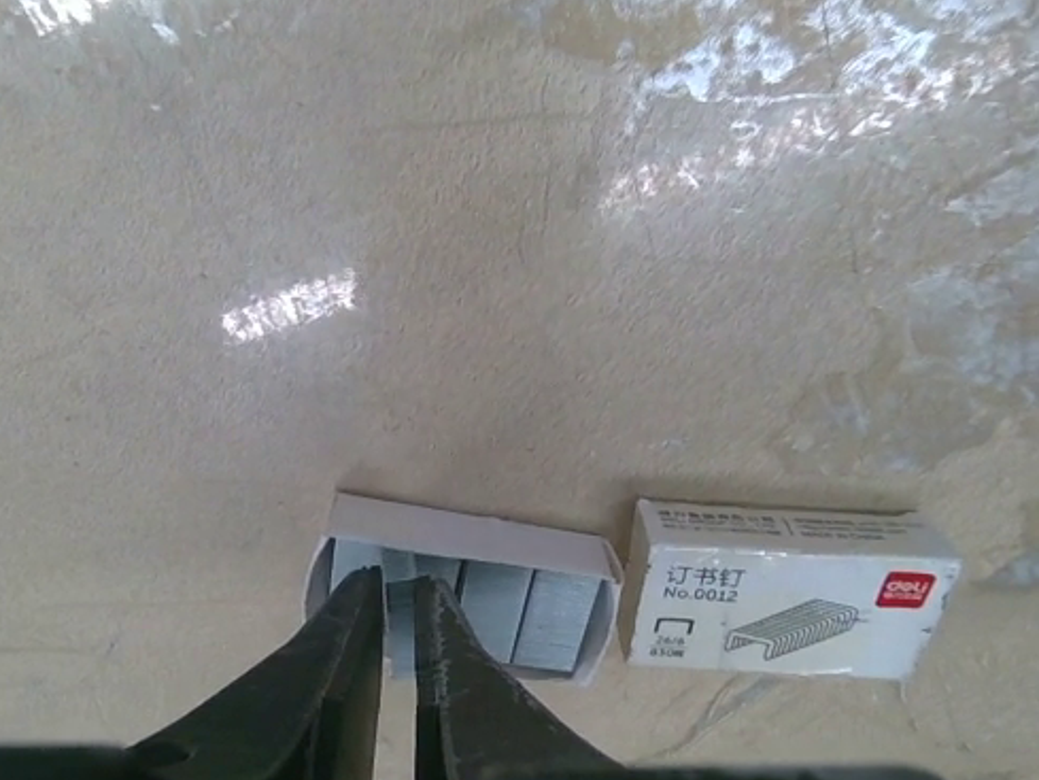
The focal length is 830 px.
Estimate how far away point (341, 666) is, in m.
0.096
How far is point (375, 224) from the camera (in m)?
0.133
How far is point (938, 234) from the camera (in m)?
0.127
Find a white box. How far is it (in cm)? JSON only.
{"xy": [802, 591], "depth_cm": 14.6}
